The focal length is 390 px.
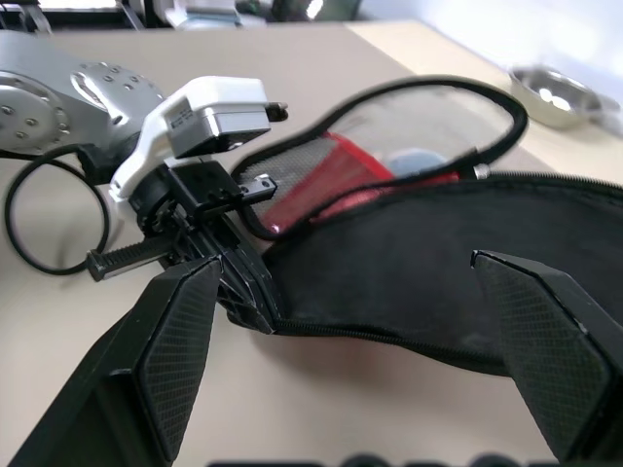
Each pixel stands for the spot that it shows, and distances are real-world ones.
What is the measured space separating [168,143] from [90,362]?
0.17 metres

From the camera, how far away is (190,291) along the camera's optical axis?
82 millimetres

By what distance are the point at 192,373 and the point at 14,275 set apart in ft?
0.82

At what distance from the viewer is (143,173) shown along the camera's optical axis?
0.710ft

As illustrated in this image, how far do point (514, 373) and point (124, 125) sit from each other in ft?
0.79

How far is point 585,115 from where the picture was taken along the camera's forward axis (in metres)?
0.64

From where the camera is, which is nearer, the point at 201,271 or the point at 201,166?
the point at 201,271

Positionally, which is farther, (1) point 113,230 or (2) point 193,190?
(1) point 113,230

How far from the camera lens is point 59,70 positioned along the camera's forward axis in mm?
224

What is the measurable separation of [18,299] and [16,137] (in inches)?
4.09

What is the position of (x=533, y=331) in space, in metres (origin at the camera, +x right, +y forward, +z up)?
(0.047, 0.079, -0.020)

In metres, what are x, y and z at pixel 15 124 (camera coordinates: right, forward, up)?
(-0.169, 0.220, 0.064)

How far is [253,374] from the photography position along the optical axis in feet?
0.76

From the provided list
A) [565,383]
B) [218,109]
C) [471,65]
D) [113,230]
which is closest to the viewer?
[565,383]

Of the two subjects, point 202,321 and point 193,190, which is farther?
point 193,190

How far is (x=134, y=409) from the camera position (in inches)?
2.44

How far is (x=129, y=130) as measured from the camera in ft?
0.78

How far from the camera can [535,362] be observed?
0.08m

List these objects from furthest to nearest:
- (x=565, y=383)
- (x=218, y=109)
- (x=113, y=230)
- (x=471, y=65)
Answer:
(x=471, y=65) → (x=113, y=230) → (x=218, y=109) → (x=565, y=383)

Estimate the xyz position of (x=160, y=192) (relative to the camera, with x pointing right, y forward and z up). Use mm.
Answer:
(-80, 210, 23)

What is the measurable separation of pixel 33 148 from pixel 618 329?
0.957 feet

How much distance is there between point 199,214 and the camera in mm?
208

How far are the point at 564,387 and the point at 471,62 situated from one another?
0.84 m
